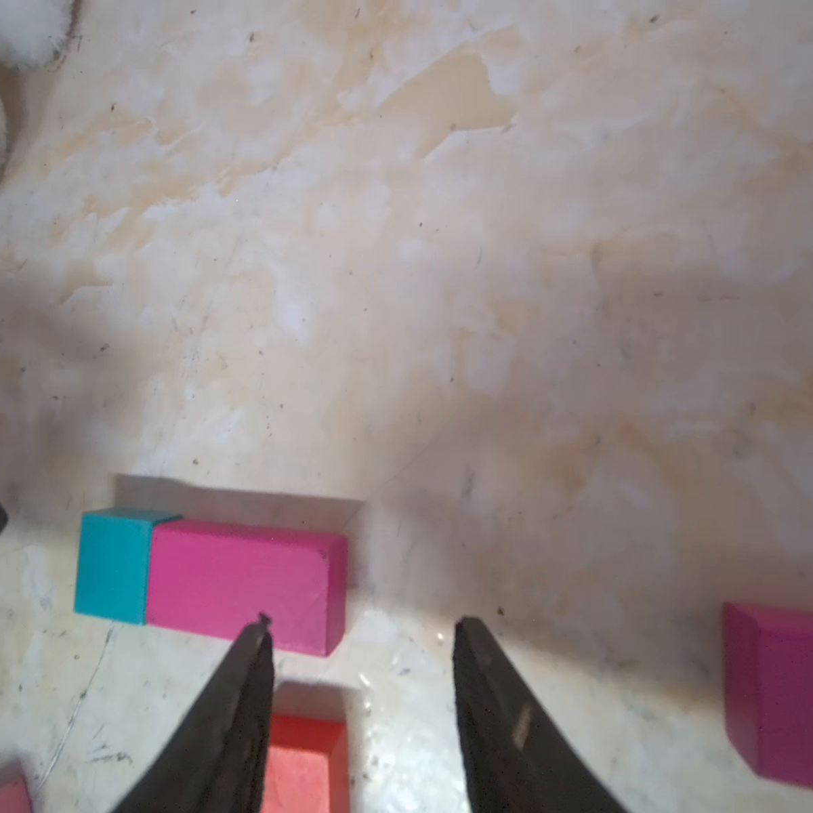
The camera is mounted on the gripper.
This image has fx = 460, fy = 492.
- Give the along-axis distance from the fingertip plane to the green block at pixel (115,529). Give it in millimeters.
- Approximately 51 mm
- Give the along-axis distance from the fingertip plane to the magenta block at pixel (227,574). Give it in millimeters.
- Approximately 35 mm
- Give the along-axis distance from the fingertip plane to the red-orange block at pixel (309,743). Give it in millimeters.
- Approximately 10 mm
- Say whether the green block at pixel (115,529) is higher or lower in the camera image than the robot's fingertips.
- Higher
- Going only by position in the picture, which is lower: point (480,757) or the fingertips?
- Point (480,757)
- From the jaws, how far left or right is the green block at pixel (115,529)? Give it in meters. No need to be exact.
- 0.08 m to the left
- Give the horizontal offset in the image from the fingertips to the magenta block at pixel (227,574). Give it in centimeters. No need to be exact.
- 4 cm to the left
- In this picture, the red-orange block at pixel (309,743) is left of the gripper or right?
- Left
